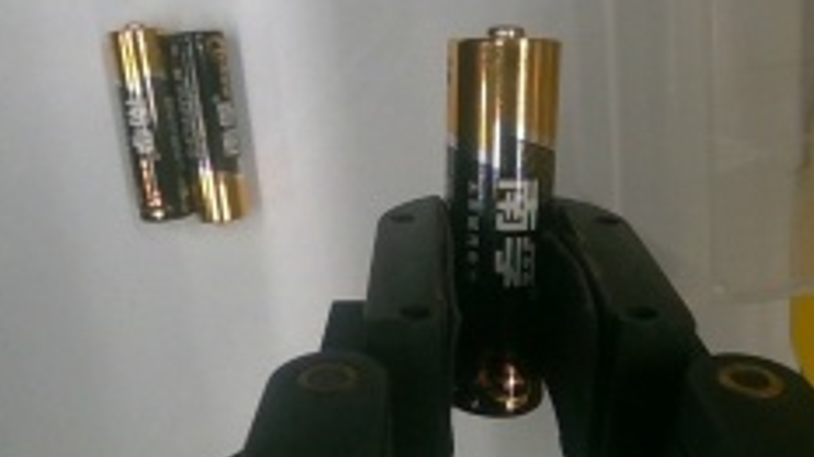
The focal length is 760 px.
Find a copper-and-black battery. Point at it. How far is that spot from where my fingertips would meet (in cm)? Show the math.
Where the fingertips would meet: at (495, 288), depth ≈ 11.2 cm
Copper-and-black battery: at (515, 64), depth ≈ 8.8 cm
Ahead = object depth - fingertip depth = 8.8 - 11.2 = -2.4 cm
Right of the fingertips ≈ 0.0 cm
Down from the fingertips ≈ -2.7 cm
Distance = √(ahead² + right² + down²) = √((-2.4)² + 0.0² + (-2.7)²) = 3.6 cm
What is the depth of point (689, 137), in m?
0.22
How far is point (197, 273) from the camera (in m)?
0.21
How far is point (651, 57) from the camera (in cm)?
21.6
